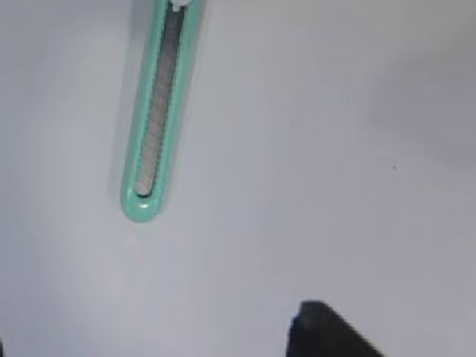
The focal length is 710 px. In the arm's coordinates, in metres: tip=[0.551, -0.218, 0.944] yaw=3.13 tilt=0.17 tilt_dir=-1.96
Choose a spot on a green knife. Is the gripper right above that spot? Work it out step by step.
Green knife: at (169, 73)
Where the gripper would land: (107, 137)
Offset right in the image: about 0.023 m
Offset up in the image: about 0.024 m
Image right, in the arm's axes = (cos(yaw), sin(yaw)) = (cos(3.13), sin(3.13)) = (-1.000, 0.012)
Image up, in the arm's axes = (-sin(yaw), cos(yaw)) = (-0.012, -1.000)
Move = offset right * image right + offset up * image up = 0.023 * (-1.000, 0.012) + 0.024 * (-0.012, -1.000) = (-0.023, -0.024) m
Goal = tip + move = (0.551, -0.218) + (-0.023, -0.024) = (0.528, -0.242) m
Length of the move = sqrt((-0.023)^2 + (-0.024)^2) = 0.033 m
Lined up (within 0.02 m)? 0.033 >= 0.02, so no
